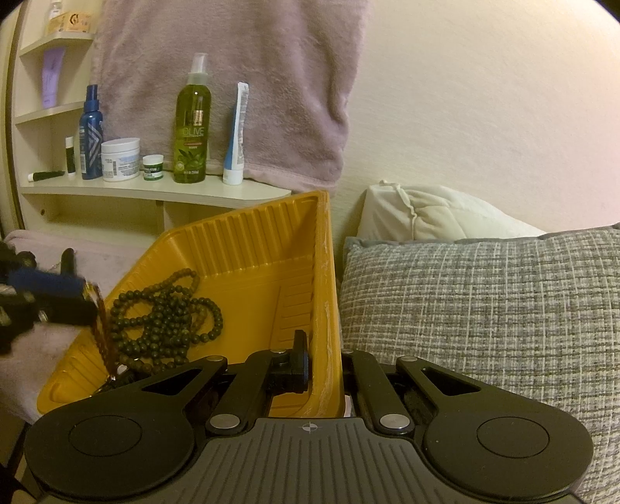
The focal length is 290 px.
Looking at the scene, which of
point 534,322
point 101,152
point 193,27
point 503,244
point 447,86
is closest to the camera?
point 534,322

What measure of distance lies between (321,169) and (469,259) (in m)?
0.227

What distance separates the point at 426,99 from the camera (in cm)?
36.3

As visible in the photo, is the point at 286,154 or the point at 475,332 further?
the point at 286,154

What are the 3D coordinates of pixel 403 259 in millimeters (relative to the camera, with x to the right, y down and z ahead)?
(93, -7, 292)

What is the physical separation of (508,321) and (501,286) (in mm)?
33

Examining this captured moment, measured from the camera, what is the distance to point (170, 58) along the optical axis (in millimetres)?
295

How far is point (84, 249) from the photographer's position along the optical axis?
0.342 m

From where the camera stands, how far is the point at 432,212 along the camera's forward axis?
0.328 metres

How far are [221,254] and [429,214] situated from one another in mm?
248

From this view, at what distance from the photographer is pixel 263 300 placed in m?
0.269

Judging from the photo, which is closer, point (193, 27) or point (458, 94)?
point (193, 27)

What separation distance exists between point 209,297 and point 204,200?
0.391ft

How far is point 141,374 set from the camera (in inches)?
6.95

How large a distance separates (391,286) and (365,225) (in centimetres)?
16.6

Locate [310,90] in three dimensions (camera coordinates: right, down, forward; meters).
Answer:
(-0.001, -0.222, 0.327)

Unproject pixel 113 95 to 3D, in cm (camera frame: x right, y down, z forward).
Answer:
(-29.7, -25.7, 31.3)

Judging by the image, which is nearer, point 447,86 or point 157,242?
point 157,242

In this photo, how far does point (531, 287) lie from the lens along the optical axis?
191 mm

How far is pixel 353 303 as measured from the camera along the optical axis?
30.4 cm

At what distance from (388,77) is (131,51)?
0.376m

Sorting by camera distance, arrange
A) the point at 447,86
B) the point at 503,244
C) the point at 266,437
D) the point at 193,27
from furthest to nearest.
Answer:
the point at 447,86
the point at 193,27
the point at 503,244
the point at 266,437

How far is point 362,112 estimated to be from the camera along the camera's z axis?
37.9 cm
